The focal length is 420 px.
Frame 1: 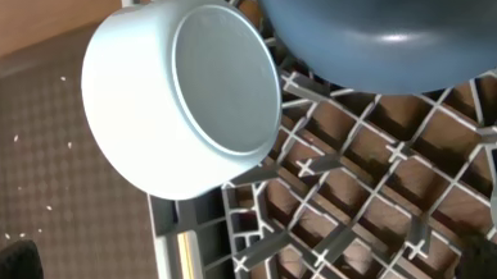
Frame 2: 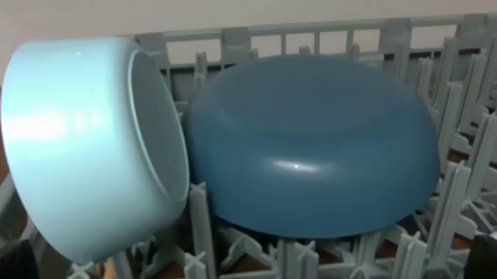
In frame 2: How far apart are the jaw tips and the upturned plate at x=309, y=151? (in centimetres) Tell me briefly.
Close to 15.7 centimetres.
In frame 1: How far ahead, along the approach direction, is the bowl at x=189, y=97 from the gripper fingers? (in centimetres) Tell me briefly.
Roughly 10.4 centimetres ahead of the tips.
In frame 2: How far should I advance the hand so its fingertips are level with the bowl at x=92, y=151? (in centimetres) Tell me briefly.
7.3 centimetres from the fingertips.
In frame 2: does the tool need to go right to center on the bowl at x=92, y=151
no
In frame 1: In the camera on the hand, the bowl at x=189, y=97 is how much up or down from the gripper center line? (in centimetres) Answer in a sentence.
Move 0.3 centimetres up.
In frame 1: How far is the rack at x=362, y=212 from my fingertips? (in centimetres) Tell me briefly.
About 23.7 centimetres from the rack at x=362, y=212.
